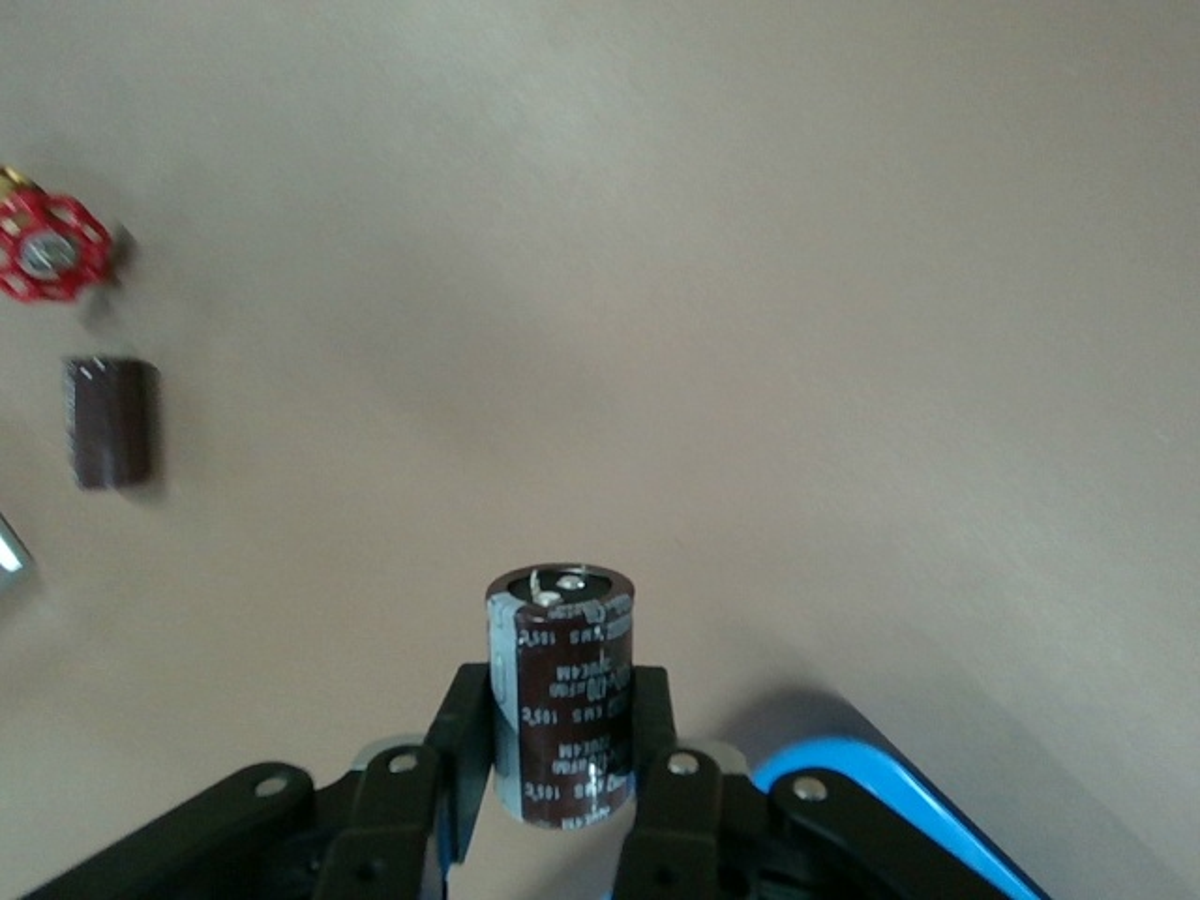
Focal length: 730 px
Cropping in from just one edge, from which edge, top or bottom, would the small red valve wheel seen at (55, 255) survive longer than the brown capacitor seen at (559, 692)?
bottom
If the photo were read like a map with north at the top, which of the small red valve wheel seen at (55, 255) or the brown capacitor seen at (559, 692) would be further north?
the small red valve wheel
After a horizontal flip of the picture, would the small red valve wheel seen at (55, 255) sit further to the left or right than the brown capacitor seen at (559, 692)?
right
If I pad the canvas so the small red valve wheel seen at (55, 255) ends up centred, which side needs the extra padding, right or left?
left
A rope from the camera is just long enough to reach the brown capacitor seen at (559, 692). Would it reach the small red valve wheel seen at (55, 255) too?
no
With only the camera's flash lighting them and equally reflective surfaces, which should I tell someone will look brighter, the brown capacitor seen at (559, 692) or the small red valve wheel seen at (55, 255)?
the brown capacitor
